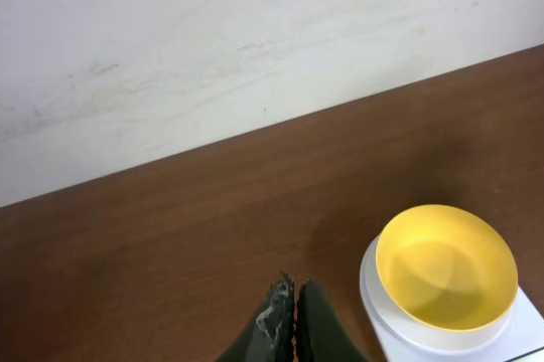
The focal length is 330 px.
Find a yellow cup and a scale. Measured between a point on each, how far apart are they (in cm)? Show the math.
Yellow cup: at (445, 264), depth ≈ 33.4 cm
Scale: at (526, 342), depth ≈ 29.9 cm
Offset in the image plane ≈ 8.7 cm
Depth offset = 33.4 − 29.9 = 3.5 cm
Total distance = √(offset in the image plane² + depth offset²) = √(8.7² + 3.5²) = 9.4 cm
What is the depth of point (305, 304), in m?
0.076
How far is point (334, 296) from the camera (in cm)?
37.2
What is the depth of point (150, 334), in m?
0.373
